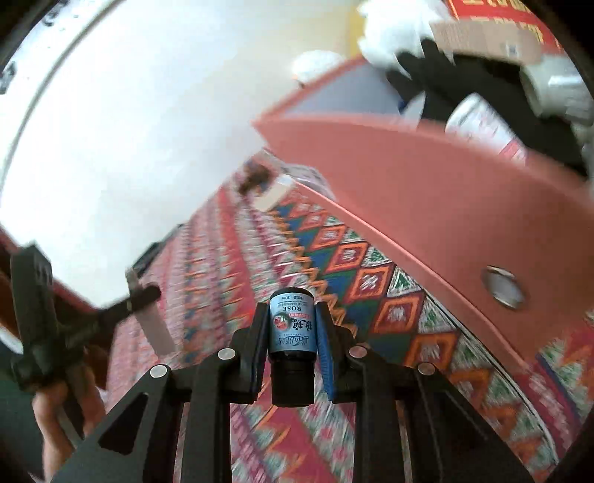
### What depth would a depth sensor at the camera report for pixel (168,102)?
488 mm

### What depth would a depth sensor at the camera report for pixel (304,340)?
96 mm

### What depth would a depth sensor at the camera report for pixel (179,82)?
464 mm

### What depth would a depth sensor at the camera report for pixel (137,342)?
378 mm

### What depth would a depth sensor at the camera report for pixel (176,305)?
340 mm

